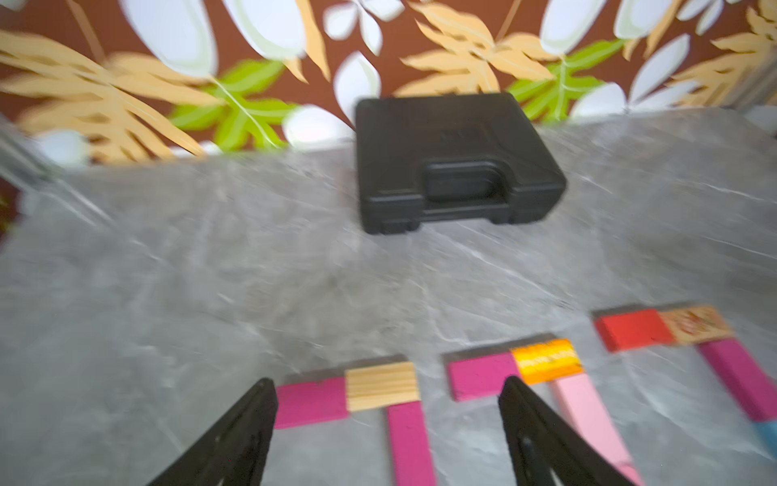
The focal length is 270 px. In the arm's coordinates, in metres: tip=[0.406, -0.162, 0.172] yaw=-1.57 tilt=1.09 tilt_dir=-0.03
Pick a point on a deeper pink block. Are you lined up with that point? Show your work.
Deeper pink block: pixel (308, 402)
Spot straight below the gripper: (375, 426)
Gap right in the image ≈ -0.056 m
Gap up in the image ≈ 0.014 m
Image right, in the arm's axes = (cos(yaw), sin(yaw)) = (cos(-1.57), sin(-1.57)) = (0.001, -1.000)
Image up, in the arm's axes = (-sin(yaw), cos(yaw)) = (1.000, 0.001)
Move = gap right × image right + gap up × image up = -0.056 × (0.001, -1.000) + 0.014 × (1.000, 0.001) = (0.014, 0.056) m
Goal = tip + move = (0.406, -0.162) + (0.014, 0.056) = (0.420, -0.106) m
Length of the move = √(0.014² + 0.056²) = 0.058 m
Lined up (within 0.02 m)? 0.058 ≥ 0.02, so no
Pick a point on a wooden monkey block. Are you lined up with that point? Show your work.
Wooden monkey block: pixel (384, 385)
Spot straight below the gripper: (375, 426)
Gap right in the image ≈ 0.006 m
Gap up in the image ≈ 0.026 m
Image right, in the arm's axes = (cos(yaw), sin(yaw)) = (cos(-1.57), sin(-1.57)) = (0.001, -1.000)
Image up, in the arm's axes = (-sin(yaw), cos(yaw)) = (1.000, 0.001)
Move = gap right × image right + gap up × image up = 0.006 × (0.001, -1.000) + 0.026 × (1.000, 0.001) = (0.026, -0.006) m
Goal = tip + move = (0.406, -0.162) + (0.026, -0.006) = (0.432, -0.168) m
Length of the move = √(0.026² + (-0.006)²) = 0.027 m
Lined up (within 0.02 m)? 0.027 ≥ 0.02, so no
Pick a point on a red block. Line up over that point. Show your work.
Red block: pixel (637, 329)
Spot straight below the gripper: (375, 426)
Gap right in the image ≈ 0.249 m
Gap up in the image ≈ 0.071 m
Image right, in the arm's axes = (cos(yaw), sin(yaw)) = (cos(-1.57), sin(-1.57)) = (0.001, -1.000)
Image up, in the arm's axes = (-sin(yaw), cos(yaw)) = (1.000, 0.001)
Move = gap right × image right + gap up × image up = 0.249 × (0.001, -1.000) + 0.071 × (1.000, 0.001) = (0.071, -0.249) m
Goal = tip + move = (0.406, -0.162) + (0.071, -0.249) = (0.477, -0.411) m
Length of the move = √(0.071² + (-0.249)²) = 0.259 m
Already lined up (within 0.02 m)? 0.259 ≥ 0.02, so no
